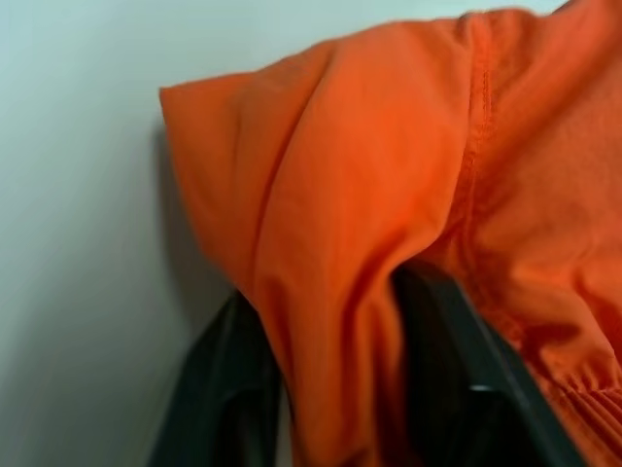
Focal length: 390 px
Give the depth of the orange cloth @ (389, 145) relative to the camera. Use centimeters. around 7.7 cm
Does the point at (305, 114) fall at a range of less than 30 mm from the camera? no
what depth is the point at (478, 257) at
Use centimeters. around 9.2 cm
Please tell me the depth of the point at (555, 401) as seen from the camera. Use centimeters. around 8.4 cm
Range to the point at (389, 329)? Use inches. around 2.6 in
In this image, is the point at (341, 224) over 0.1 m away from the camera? no
